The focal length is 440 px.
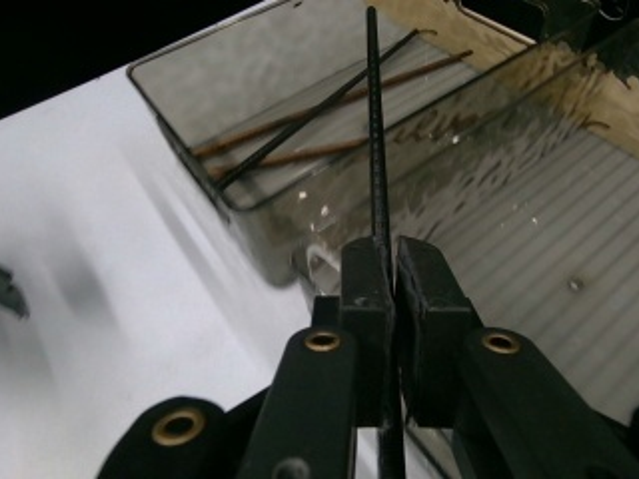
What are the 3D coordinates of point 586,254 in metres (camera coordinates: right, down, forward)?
(0.156, 0.009, 0.244)

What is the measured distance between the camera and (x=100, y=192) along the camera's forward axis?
326 mm

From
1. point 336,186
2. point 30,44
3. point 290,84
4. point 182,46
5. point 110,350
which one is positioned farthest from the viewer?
point 30,44

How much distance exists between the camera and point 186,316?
0.257m

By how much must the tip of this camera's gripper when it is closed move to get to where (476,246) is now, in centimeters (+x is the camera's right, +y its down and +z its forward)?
(8.0, -0.2, 14.5)

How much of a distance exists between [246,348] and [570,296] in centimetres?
18.0

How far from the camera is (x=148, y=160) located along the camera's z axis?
339 mm

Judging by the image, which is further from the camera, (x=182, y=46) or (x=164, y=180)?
(x=164, y=180)

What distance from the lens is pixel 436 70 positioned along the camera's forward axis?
358mm

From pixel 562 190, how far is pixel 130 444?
0.950 ft

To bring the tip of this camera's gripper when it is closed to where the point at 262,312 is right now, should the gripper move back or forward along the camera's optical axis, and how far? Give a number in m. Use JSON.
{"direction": "forward", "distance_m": 0.140}

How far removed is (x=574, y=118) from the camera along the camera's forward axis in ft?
0.939

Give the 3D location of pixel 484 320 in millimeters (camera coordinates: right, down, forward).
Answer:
(89, 44, 230)

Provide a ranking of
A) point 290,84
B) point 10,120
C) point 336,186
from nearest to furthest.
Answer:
point 336,186 → point 290,84 → point 10,120

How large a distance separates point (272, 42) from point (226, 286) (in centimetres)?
18.4

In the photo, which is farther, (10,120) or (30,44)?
(30,44)

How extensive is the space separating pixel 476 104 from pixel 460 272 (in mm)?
97

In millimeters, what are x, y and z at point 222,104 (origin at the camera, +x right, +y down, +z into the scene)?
(-73, -102, 331)

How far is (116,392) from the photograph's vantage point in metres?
0.236

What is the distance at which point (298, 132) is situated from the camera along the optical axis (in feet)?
1.094

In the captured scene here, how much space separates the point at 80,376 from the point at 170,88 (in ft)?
0.621

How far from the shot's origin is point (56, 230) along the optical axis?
30.9 cm

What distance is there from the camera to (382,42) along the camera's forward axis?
382 millimetres

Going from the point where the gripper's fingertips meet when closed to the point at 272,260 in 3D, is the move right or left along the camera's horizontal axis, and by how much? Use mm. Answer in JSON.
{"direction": "left", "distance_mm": 40}

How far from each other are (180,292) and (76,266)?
0.256 feet

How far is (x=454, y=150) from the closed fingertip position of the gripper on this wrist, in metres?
0.128

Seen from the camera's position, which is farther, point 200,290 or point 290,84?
point 290,84
